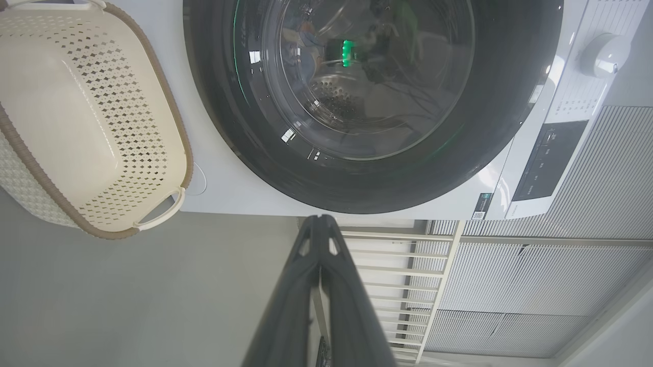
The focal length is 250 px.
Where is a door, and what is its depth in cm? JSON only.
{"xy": [357, 178], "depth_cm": 41.9}
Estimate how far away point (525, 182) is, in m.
0.427
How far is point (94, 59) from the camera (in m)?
0.368
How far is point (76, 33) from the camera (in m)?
0.314
